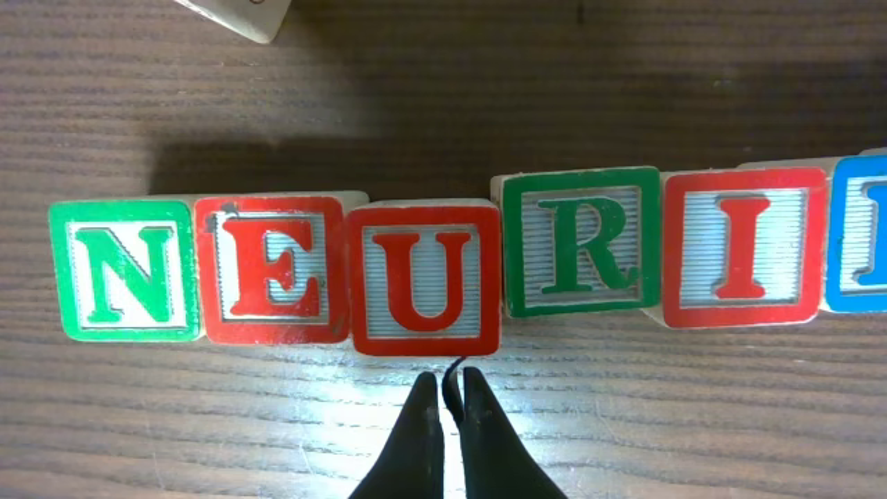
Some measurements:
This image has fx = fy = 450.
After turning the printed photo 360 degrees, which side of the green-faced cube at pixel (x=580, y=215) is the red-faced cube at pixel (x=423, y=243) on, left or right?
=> left
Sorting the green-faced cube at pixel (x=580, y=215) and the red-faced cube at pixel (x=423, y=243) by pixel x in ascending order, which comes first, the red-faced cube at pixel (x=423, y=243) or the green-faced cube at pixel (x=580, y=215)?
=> the red-faced cube
